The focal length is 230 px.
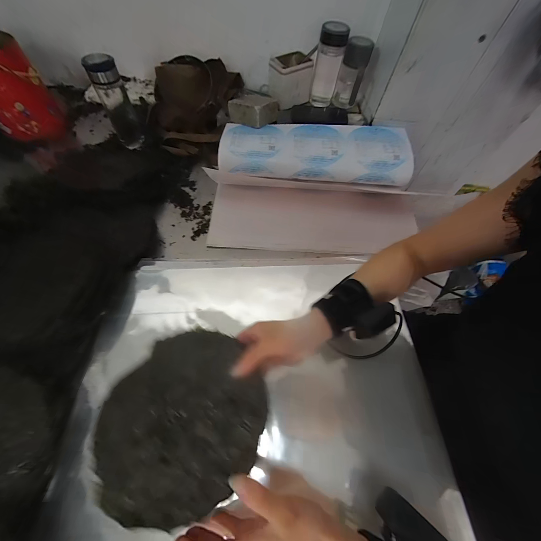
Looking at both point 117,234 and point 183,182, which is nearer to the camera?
point 117,234

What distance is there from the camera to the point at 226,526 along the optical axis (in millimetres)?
275

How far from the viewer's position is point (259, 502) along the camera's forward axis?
216 mm

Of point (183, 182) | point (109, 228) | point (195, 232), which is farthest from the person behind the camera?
point (183, 182)

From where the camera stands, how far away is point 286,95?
2.348 feet

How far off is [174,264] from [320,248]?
1.030 feet

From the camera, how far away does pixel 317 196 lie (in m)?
0.610

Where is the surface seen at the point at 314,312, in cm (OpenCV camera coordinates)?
(6.5, 6.3, 34.9)

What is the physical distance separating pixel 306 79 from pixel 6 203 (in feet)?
2.759

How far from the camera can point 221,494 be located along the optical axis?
0.247m

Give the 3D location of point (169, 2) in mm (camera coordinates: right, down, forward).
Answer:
(-259, -685, 600)

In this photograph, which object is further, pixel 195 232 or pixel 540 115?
pixel 540 115

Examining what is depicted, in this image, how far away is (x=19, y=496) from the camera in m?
0.262

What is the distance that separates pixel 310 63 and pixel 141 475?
94.7 centimetres

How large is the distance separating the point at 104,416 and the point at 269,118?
0.731 metres

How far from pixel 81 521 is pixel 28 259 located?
1.218 feet

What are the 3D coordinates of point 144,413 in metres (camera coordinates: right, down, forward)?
(-0.147, 0.168, 0.275)

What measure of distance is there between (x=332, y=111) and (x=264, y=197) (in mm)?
393

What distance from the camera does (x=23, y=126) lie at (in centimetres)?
60.6

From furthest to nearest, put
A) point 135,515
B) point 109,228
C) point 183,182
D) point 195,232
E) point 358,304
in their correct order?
point 183,182 → point 195,232 → point 109,228 → point 358,304 → point 135,515

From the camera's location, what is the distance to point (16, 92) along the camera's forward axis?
1.831 feet

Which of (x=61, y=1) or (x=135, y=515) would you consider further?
(x=61, y=1)

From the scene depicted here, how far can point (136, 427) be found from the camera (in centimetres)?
26.7
